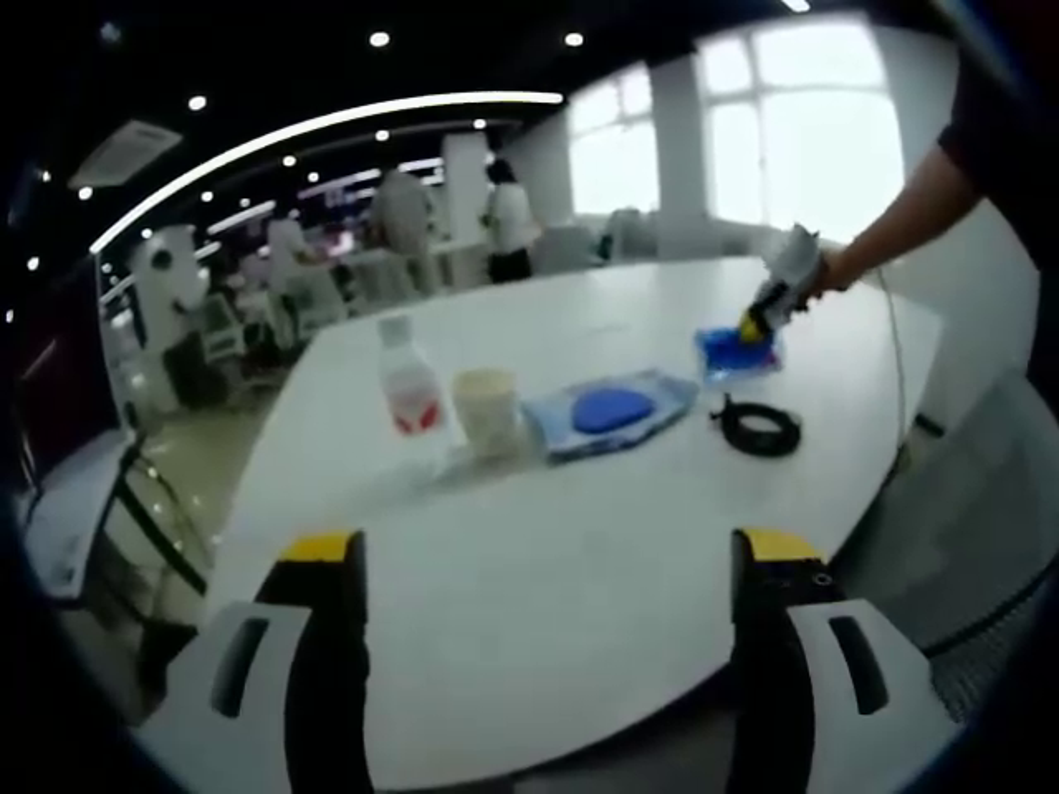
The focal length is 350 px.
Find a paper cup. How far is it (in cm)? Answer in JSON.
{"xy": [483, 392], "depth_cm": 34.2}
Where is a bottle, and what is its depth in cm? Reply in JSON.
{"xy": [409, 379], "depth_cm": 30.4}
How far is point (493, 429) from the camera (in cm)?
35.7
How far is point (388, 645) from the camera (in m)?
0.187
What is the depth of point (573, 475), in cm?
34.6
